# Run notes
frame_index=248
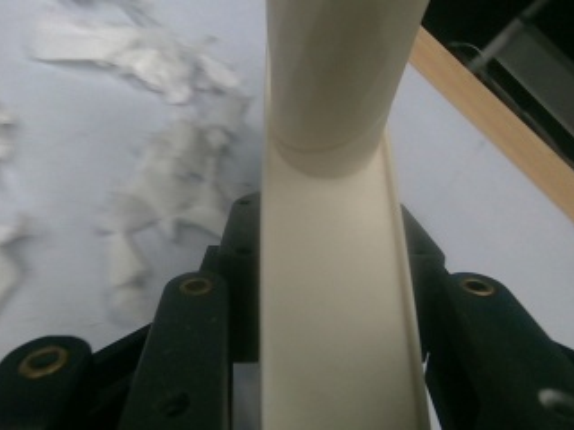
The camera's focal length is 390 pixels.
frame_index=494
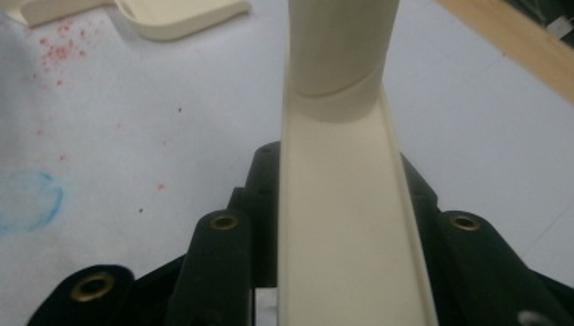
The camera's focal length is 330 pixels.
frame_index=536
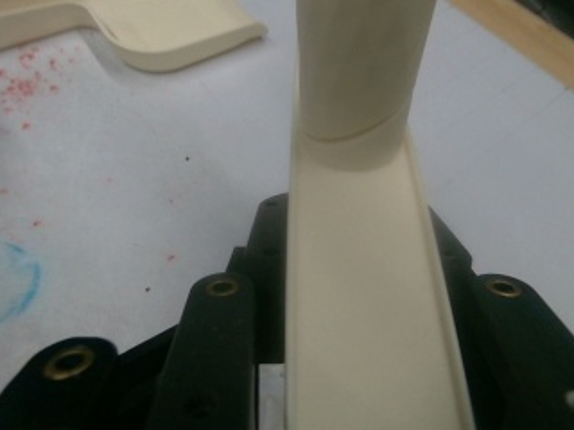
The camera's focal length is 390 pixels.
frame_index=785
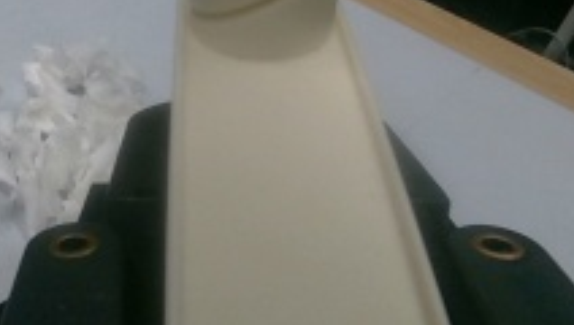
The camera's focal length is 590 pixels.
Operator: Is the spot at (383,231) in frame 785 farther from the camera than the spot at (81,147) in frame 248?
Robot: no
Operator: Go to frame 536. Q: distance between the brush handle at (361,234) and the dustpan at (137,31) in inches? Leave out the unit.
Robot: 10.7
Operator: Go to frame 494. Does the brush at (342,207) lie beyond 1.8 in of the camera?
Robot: yes
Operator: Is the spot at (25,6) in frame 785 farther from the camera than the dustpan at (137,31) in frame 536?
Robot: yes
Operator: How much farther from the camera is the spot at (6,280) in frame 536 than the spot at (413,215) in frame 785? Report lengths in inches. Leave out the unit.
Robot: 4.5
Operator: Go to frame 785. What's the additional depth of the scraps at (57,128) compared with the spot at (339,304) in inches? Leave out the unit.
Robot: 7.4
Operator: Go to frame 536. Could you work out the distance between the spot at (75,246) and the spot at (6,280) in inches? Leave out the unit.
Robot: 1.3
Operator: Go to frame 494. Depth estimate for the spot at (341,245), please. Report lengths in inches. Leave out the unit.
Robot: 2.8
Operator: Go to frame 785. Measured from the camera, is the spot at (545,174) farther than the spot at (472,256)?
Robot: yes
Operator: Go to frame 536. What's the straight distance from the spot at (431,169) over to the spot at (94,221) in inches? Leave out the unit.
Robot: 7.8
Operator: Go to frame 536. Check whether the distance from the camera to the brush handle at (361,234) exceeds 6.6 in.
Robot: no
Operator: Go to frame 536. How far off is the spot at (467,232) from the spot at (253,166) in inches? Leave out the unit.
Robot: 5.2
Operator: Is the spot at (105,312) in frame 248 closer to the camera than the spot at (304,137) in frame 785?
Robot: no
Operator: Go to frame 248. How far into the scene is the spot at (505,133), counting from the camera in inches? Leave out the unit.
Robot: 12.0
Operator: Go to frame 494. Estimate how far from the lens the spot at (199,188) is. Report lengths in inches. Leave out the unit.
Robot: 8.9
